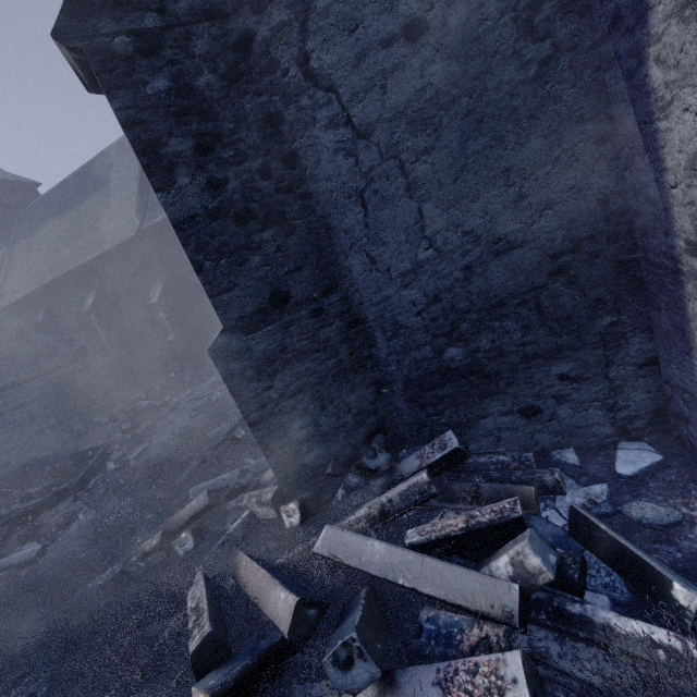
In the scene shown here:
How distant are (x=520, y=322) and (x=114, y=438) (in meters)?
10.7

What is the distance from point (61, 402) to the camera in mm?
13781

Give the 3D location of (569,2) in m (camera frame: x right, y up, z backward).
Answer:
(1.50, 2.35, -2.37)

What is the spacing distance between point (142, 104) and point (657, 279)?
4196 mm

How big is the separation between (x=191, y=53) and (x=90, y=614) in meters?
5.09

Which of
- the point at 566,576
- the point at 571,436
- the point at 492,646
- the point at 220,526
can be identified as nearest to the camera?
the point at 492,646

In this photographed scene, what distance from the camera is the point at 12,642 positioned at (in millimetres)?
3410

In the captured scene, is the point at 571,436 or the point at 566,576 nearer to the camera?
the point at 566,576

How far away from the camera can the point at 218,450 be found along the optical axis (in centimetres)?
595

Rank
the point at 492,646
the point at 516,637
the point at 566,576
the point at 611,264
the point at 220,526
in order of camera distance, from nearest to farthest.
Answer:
the point at 492,646 → the point at 516,637 → the point at 566,576 → the point at 611,264 → the point at 220,526

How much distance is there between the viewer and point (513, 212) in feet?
9.44

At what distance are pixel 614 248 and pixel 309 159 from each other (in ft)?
8.72

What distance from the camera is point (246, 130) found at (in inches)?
120

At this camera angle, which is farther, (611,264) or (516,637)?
(611,264)

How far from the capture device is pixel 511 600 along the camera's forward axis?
2047mm

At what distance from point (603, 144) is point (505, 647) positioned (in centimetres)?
335

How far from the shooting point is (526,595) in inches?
84.0

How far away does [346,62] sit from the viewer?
2.83 metres

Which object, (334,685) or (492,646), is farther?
(492,646)

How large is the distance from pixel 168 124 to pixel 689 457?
5.14 m

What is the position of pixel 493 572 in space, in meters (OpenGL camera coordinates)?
(0.95, -1.47, -2.29)

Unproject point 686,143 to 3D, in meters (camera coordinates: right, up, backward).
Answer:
(1.83, 1.11, -1.89)

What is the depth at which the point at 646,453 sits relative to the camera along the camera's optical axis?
120 inches
